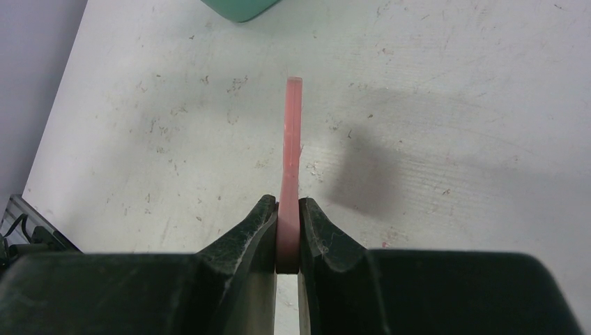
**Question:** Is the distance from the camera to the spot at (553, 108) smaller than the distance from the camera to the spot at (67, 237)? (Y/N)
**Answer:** Y

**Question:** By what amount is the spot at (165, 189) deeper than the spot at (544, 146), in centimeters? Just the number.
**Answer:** 22.4

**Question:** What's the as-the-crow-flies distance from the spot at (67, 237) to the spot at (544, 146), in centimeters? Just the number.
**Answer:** 74.7

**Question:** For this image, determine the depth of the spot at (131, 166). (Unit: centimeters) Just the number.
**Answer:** 52.0

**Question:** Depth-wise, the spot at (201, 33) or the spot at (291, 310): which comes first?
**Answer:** spot at (291, 310)

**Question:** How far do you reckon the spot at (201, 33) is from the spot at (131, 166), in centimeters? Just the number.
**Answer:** 25.4

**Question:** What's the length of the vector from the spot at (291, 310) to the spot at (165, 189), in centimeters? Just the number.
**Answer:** 26.8

